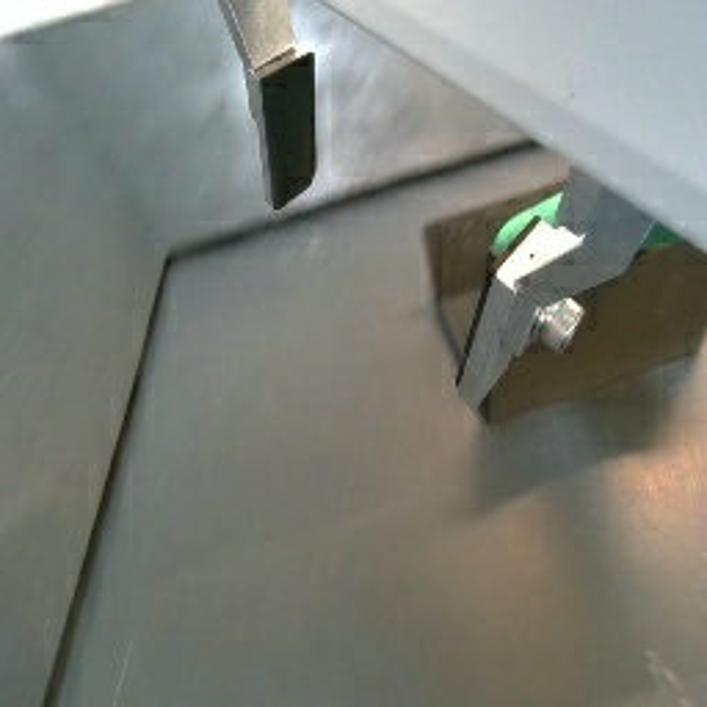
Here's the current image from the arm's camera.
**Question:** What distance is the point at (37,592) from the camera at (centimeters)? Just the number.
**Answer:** 19.0

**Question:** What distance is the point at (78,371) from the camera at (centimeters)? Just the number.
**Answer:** 26.5

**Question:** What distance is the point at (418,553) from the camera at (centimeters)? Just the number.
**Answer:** 19.0

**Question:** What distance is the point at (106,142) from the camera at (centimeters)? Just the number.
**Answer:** 39.7

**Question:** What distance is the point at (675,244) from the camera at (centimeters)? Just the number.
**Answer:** 18.9

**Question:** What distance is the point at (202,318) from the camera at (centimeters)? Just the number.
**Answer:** 33.1

